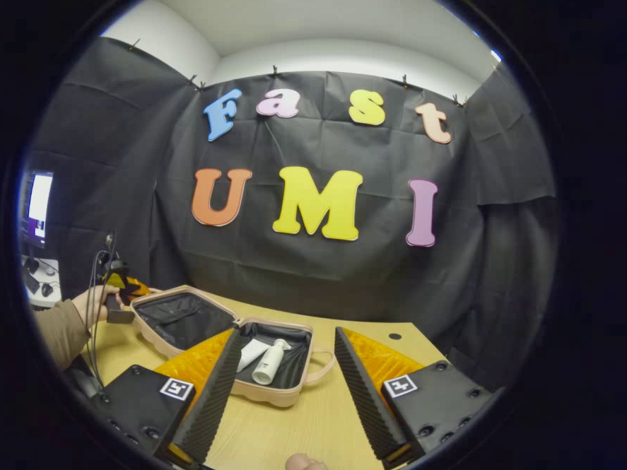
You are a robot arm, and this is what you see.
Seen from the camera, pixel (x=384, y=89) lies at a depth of 97 cm.
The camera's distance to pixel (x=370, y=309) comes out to 98 cm.
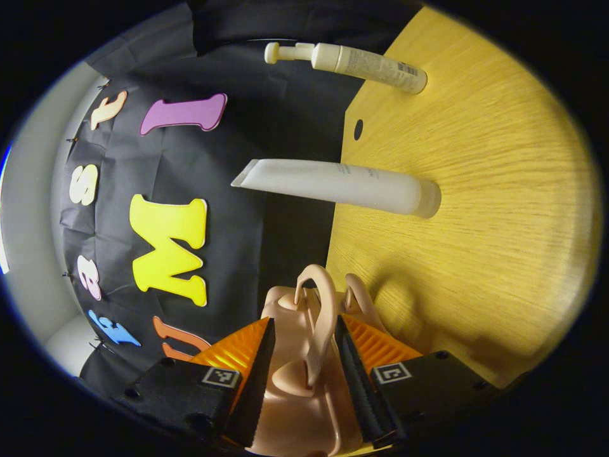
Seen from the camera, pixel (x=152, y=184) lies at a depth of 45 cm.
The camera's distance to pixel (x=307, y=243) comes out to 49 cm.
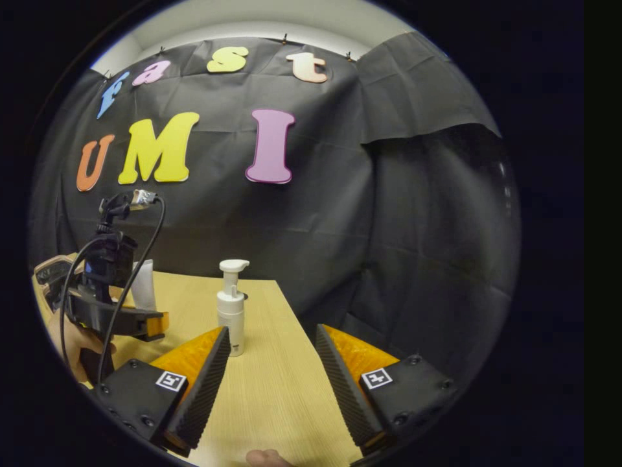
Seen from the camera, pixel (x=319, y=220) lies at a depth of 87 cm.
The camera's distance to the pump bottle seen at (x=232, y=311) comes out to 33 cm.
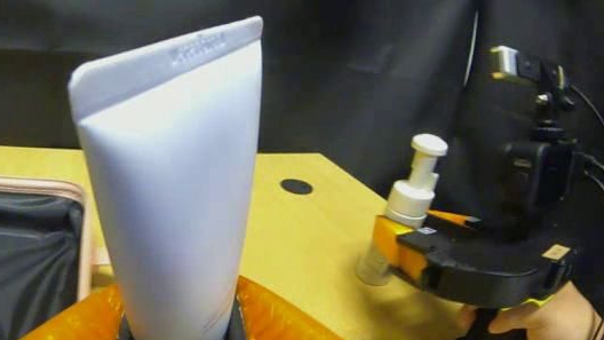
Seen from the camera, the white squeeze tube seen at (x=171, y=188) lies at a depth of 6 cm.
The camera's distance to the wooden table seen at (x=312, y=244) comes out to 43 cm.
